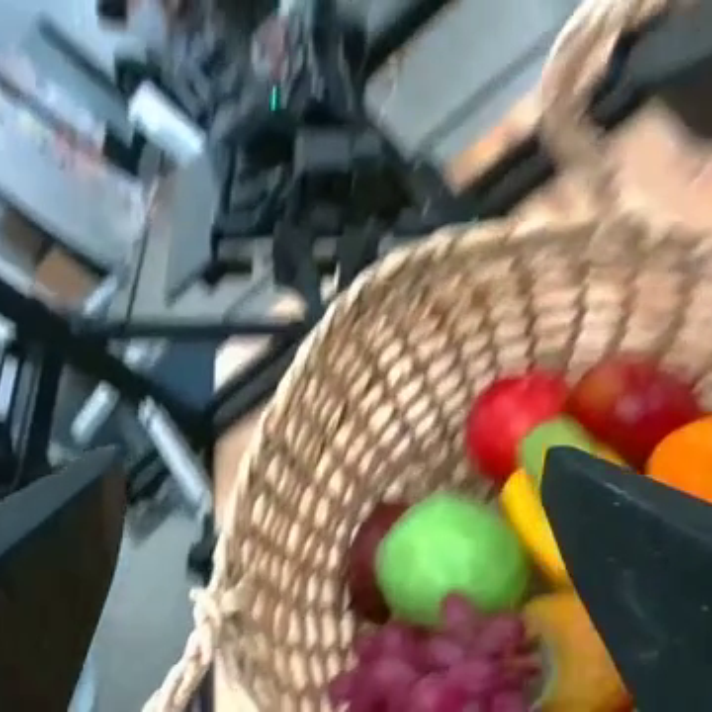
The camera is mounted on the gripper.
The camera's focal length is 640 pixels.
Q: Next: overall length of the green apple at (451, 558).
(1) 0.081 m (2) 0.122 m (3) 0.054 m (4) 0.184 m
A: (1)
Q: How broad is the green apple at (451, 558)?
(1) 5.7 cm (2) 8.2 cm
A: (1)
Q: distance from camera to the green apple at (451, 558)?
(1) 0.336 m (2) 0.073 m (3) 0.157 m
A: (1)
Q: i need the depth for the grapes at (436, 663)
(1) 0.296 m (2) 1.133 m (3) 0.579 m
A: (1)
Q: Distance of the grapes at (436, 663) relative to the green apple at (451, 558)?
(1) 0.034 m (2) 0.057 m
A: (2)
